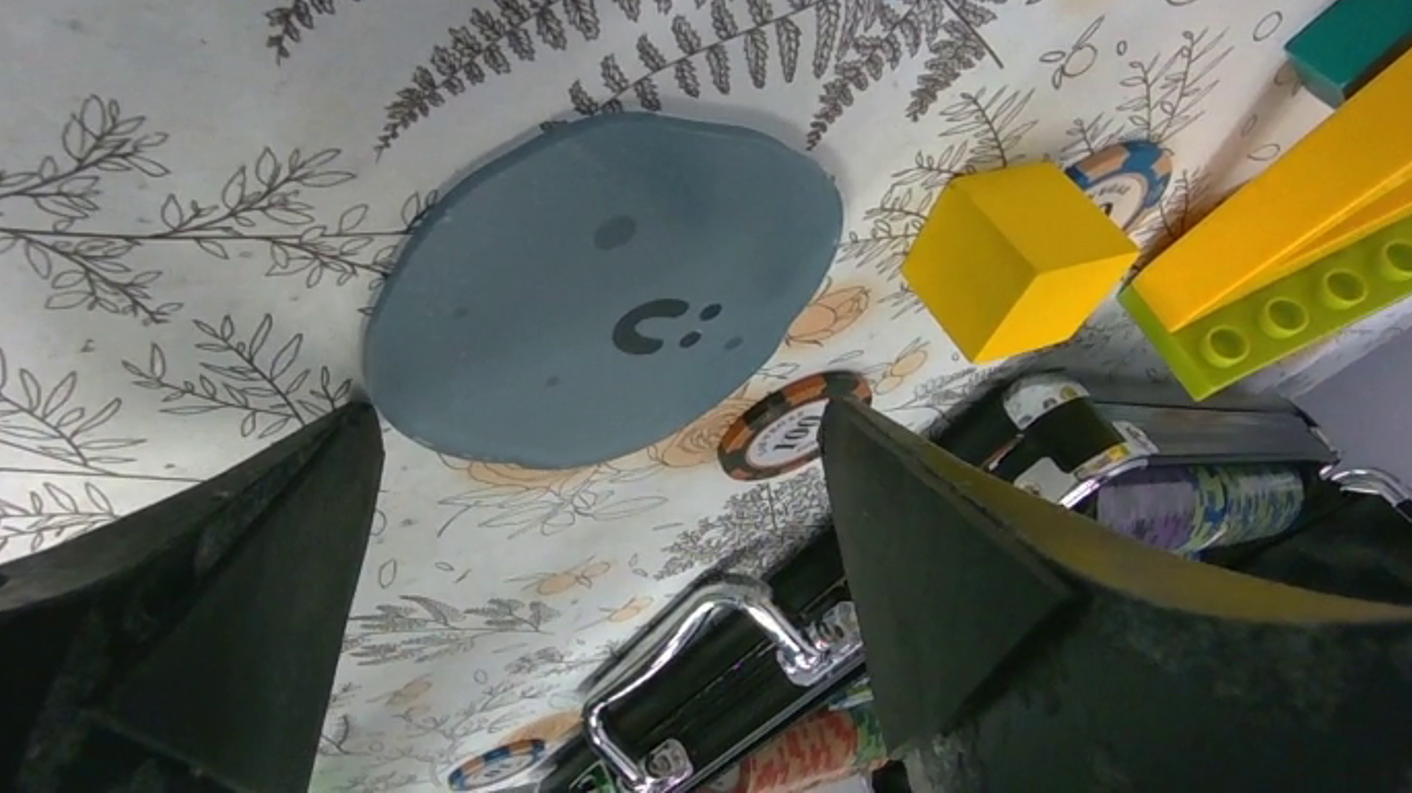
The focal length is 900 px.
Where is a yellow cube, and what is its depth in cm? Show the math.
Pixel: (1017, 258)
Edges: (942, 328), (1080, 189)
Size in the image = sqrt((1080 - 942)^2 + (328 - 189)^2) = 196 px
True size: about 3.5 cm
Depth = focal length * true size / size in the image = 900 * 3.5 / 196 = 16.1 cm
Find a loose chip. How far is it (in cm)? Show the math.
Pixel: (784, 427)
Edges: (726, 472), (865, 375)
Size in the image = sqrt((865 - 726)^2 + (472 - 375)^2) = 169 px
True size: about 4.0 cm
Depth = focal length * true size / size in the image = 900 * 4.0 / 169 = 21.3 cm
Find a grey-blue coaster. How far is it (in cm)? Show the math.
Pixel: (609, 289)
Edges: (377, 410), (817, 163)
Size in the image = sqrt((817 - 377)^2 + (410 - 163)^2) = 505 px
True size: about 8.3 cm
Depth = focal length * true size / size in the image = 900 * 8.3 / 505 = 14.8 cm
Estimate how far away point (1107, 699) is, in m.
0.066
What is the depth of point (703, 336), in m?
0.169
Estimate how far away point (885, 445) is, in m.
0.119
